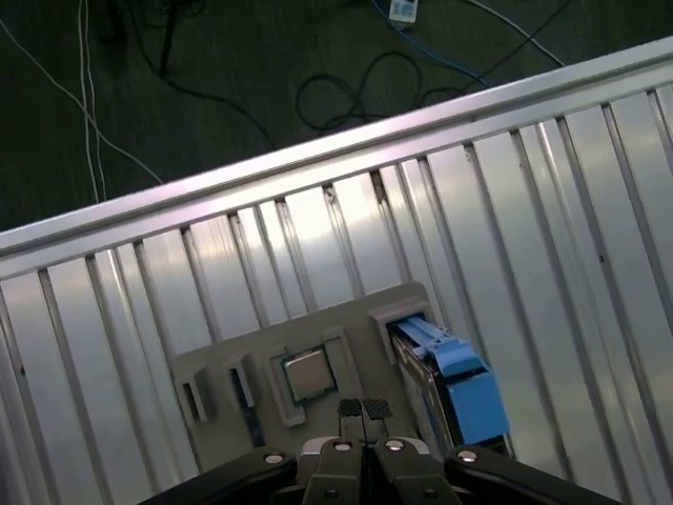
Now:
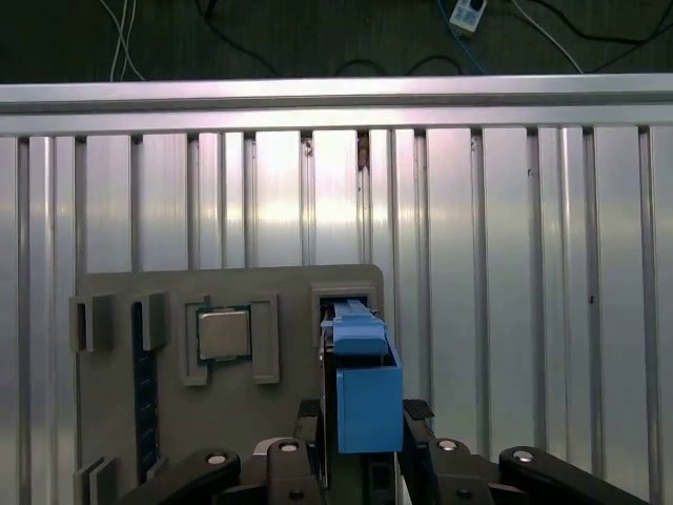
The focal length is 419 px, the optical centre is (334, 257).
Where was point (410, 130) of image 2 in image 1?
[414, 160]
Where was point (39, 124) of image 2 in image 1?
[99, 240]
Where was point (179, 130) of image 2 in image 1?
[219, 213]
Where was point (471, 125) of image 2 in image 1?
[463, 141]
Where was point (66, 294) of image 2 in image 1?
[162, 376]
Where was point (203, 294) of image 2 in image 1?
[281, 345]
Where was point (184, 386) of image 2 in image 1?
[288, 427]
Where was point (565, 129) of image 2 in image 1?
[541, 124]
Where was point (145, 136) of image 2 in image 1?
[192, 225]
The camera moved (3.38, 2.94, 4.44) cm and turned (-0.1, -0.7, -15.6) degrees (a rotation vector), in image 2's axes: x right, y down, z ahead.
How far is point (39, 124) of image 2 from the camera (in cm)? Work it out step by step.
In image 1: (99, 240)
Lens distortion: small
Corrected for the turn = (99, 240) rotated by (0.1, 0.7, 15.6) degrees = (119, 178)
Shift in x = 119 - 39 = 80 px
Pixels from centre = 119 - 334 = -215 px
Depth = (focal length · move right - pixels from centre · move ahead) / shift = (419 · 3.38 - (-215) · 4.44) / 80 = (1416.22 - (-954.6)) / 80 = 2370.82 / 80 = 29.6 cm
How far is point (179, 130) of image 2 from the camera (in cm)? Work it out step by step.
In image 1: (219, 213)
Lens distortion: small
Corrected for the turn = (219, 213) rotated by (0.1, 0.7, 15.6) degrees = (240, 184)
Shift in x = 240 - 179 = 61 px
Pixels from centre = 240 - 334 = -94 px
Depth = (focal length · move right - pixels from centre · move ahead) / shift = (419 · 3.38 - (-94) · 4.44) / 61 = (1416.22 - (-417.36)) / 61 = 1833.58 / 61 = 30.1 cm
